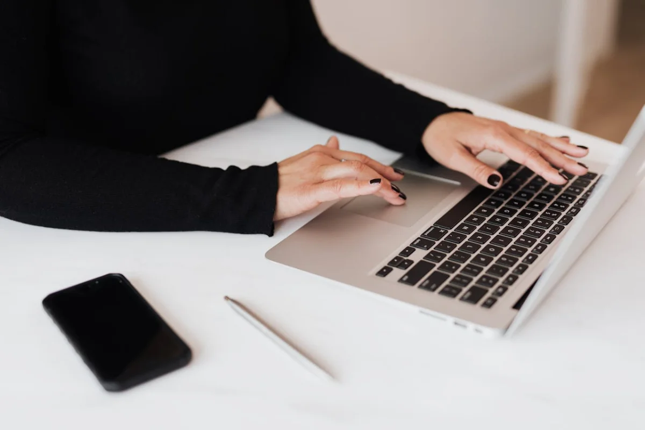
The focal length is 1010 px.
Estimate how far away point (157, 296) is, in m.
0.99
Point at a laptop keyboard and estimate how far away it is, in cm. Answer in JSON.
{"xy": [490, 236], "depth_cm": 104.1}
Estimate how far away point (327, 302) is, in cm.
97.5
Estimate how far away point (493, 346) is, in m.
0.91
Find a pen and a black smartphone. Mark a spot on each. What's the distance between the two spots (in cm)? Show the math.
Pen: at (278, 339), depth ≈ 92.0 cm
Black smartphone: at (116, 331), depth ≈ 93.1 cm
Gap in the image plane ≈ 14.9 cm
Depth gap = 93.1 - 92.0 = 1.1 cm
Total distance = √(gap in the image plane² + depth gap²) = √(14.9² + 1.1²) = 14.9 cm
